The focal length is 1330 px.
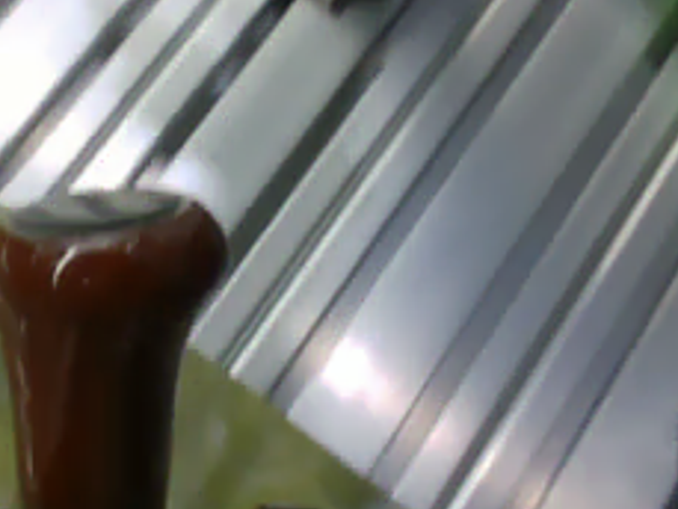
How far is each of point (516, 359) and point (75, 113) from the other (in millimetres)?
169

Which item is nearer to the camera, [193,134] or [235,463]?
[235,463]

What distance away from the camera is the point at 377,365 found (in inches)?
17.51

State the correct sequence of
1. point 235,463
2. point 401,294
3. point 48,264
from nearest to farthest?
point 48,264 → point 235,463 → point 401,294

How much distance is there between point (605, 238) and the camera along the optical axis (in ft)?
1.553

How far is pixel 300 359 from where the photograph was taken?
0.441 meters

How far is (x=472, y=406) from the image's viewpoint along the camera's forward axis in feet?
1.464

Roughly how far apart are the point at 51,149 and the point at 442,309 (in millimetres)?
142

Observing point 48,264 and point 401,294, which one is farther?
point 401,294

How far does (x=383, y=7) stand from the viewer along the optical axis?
486 millimetres

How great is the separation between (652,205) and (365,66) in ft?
0.358

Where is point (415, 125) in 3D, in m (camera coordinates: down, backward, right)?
(-0.045, -0.474, 0.027)

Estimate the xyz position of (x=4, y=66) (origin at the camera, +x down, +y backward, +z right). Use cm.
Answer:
(-6.5, -45.3, -11.6)

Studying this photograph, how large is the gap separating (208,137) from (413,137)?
2.82 inches

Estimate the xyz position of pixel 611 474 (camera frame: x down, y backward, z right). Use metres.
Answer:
(0.069, -0.448, 0.085)

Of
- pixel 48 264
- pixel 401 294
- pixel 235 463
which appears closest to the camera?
pixel 48 264

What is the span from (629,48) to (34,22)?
8.45 inches

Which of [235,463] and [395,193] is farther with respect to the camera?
[395,193]

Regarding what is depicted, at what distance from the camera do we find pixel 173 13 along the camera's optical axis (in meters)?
0.470

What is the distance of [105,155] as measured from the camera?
45.0 centimetres

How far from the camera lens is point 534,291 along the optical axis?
1.519 feet

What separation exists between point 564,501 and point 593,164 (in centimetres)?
11.7

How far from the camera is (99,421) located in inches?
9.71
